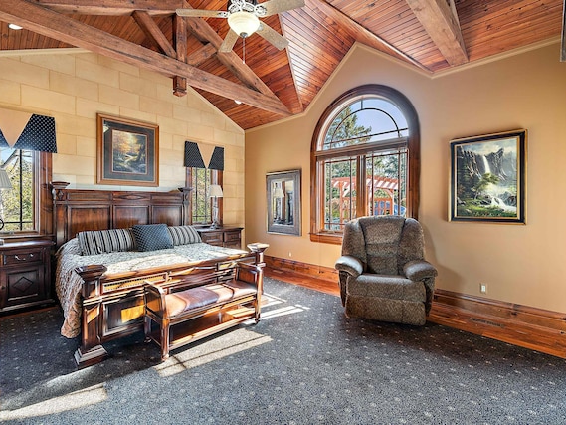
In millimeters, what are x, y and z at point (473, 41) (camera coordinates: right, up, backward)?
(2147, 1928, -3274)

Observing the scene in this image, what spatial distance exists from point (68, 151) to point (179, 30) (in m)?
2.40

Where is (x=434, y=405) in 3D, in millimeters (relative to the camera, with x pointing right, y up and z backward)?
(1013, -1295, -1948)

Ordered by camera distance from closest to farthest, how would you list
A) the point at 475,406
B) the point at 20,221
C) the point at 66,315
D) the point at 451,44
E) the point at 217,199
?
the point at 475,406 → the point at 66,315 → the point at 451,44 → the point at 20,221 → the point at 217,199

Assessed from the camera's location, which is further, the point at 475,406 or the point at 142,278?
the point at 142,278

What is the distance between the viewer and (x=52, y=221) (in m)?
4.02

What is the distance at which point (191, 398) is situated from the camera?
1.98 meters

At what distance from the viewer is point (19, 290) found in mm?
3538

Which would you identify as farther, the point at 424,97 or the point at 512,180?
the point at 424,97

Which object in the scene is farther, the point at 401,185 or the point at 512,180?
the point at 401,185

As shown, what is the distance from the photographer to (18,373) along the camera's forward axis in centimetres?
225

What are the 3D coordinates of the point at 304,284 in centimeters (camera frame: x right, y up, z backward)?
(36, -121, -486)

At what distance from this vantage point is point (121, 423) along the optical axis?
1743mm

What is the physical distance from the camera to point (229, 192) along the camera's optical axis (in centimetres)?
640

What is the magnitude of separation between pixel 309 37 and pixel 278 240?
3670 millimetres

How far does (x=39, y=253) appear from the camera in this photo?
3.67 meters

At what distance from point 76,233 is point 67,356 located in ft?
7.12

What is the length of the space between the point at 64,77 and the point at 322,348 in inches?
198

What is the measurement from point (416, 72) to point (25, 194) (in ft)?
18.4

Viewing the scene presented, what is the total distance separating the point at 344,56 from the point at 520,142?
2.90 metres

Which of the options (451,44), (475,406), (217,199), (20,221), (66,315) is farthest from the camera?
(217,199)

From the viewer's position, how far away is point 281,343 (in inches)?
109

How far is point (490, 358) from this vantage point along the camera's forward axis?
2.54 m
